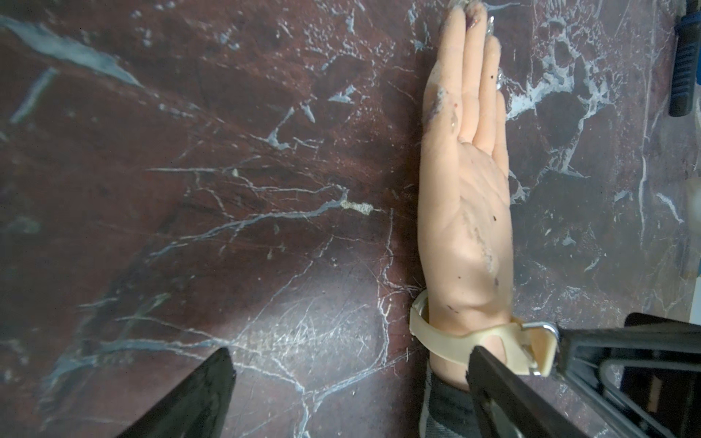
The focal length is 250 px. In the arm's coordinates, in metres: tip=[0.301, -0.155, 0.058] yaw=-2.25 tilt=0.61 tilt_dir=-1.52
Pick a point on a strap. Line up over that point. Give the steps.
Strap: at (529, 339)
Spot straight below the gripper: (312, 312)
Error right in the image ~ 0.096 m
Error up in the image ~ -0.011 m
Image right, in the arm's axes = (cos(yaw), sin(yaw)) = (cos(-2.25), sin(-2.25)) = (-0.628, -0.778)
Image up, in the arm's axes = (-sin(yaw), cos(yaw)) = (0.778, -0.628)
Move = error right * image right + error up * image up = 0.096 * (-0.628, -0.778) + (-0.011) * (0.778, -0.628) = (-0.069, -0.068) m
Goal = tip + move = (0.301, -0.155) + (-0.069, -0.068) = (0.232, -0.223) m
Length of the move = sqrt((-0.069)**2 + (-0.068)**2) = 0.097 m
Already lined up (within 0.02 m)? 0.097 >= 0.02, so no
